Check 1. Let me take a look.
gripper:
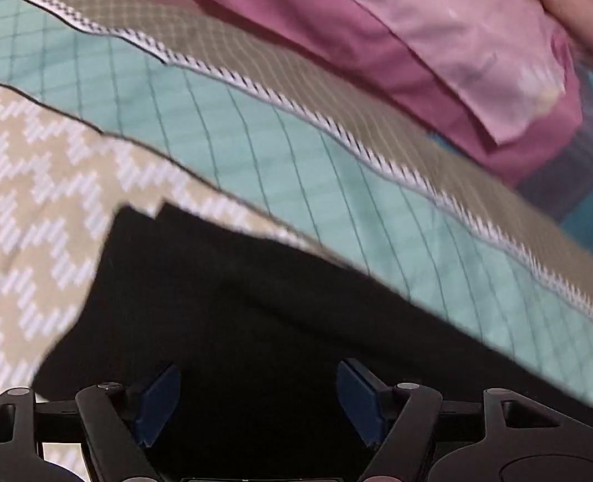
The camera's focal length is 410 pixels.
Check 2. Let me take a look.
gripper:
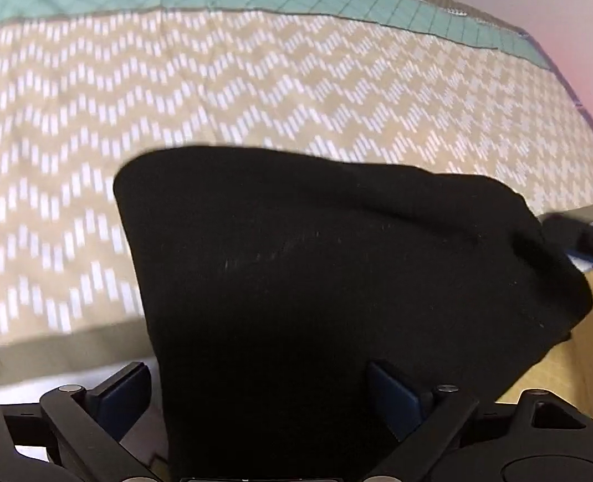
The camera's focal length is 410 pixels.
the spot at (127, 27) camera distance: 10.6 inches
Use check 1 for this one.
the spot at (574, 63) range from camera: 31.0 inches
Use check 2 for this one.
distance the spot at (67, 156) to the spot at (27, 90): 2.6 inches
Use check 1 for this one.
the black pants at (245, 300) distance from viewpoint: 8.7 inches
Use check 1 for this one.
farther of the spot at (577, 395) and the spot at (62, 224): the spot at (577, 395)
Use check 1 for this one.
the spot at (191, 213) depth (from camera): 9.0 inches
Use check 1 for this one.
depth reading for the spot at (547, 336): 11.9 inches
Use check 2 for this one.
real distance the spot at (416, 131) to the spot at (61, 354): 11.4 inches
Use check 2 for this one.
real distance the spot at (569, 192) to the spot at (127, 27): 17.4 inches
